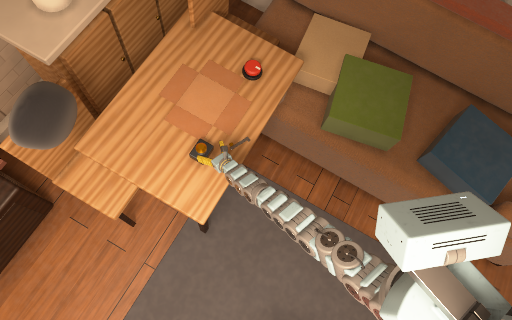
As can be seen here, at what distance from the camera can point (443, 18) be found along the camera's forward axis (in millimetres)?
1979

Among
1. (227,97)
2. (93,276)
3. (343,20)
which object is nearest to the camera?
(227,97)

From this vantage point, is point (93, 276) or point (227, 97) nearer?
point (227, 97)

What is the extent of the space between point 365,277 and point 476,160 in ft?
4.803

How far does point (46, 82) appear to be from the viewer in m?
1.430

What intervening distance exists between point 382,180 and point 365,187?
21.8 centimetres

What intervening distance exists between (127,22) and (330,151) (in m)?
1.415

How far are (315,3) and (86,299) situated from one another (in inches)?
91.01

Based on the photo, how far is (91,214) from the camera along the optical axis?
7.574 ft

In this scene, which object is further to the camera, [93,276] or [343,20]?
[343,20]

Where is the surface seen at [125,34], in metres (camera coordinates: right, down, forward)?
(-0.764, -0.735, 2.122)

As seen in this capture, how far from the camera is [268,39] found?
2.297 m

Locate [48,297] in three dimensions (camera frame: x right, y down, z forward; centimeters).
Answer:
(-122.0, 80.8, 213.2)

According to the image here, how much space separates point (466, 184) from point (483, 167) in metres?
0.148

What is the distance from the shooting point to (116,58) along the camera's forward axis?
216.5cm

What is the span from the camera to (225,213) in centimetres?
237.2

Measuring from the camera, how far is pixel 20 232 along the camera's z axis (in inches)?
82.38

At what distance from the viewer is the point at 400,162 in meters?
2.152

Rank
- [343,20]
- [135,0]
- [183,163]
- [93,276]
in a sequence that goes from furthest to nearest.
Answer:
[343,20]
[93,276]
[135,0]
[183,163]

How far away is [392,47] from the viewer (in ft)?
7.627

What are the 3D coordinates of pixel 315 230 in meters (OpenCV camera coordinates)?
(0.182, 0.215, 1.107)

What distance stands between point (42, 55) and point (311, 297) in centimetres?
196.8
